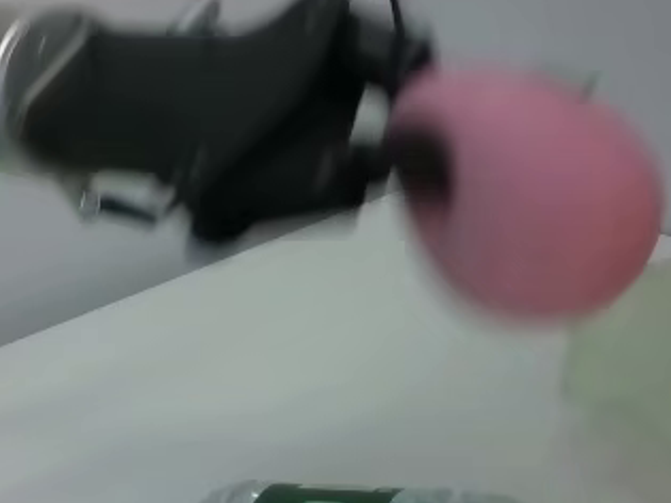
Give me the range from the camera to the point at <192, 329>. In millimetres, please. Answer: That's 826 millimetres.
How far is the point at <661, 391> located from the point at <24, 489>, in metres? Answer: Straight line: 0.326 metres.
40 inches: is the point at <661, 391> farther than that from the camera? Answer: No
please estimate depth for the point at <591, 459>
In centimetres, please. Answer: Estimated at 55.4 centimetres.
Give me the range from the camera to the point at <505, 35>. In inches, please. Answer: The depth is 33.5 inches.
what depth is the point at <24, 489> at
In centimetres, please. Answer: About 66.1 centimetres.
